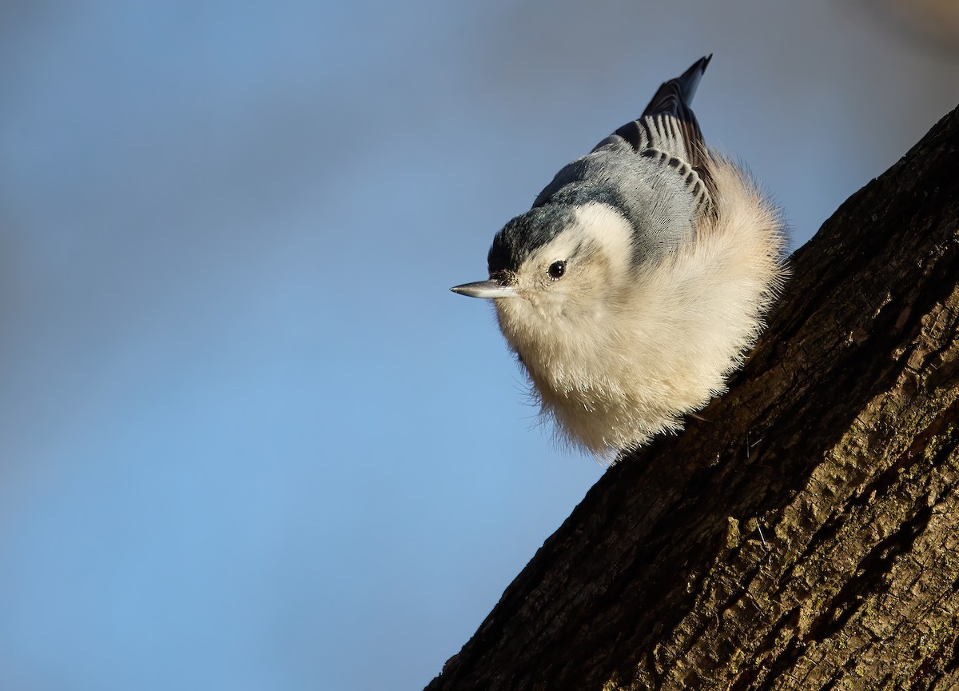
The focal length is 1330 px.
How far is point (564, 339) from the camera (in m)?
0.337
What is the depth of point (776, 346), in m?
0.318
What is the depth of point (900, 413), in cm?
28.9
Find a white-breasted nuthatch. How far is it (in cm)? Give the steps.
Location: (636, 277)
Endpoints: (570, 438), (710, 56)
Apparent size = √((710 − 570)² + (438 − 56)²) = 407 px
Actual size ≈ 10.5 cm
Depth = focal length × actual size / apparent size = 1330 × 10.5 / 407 = 34.3 cm
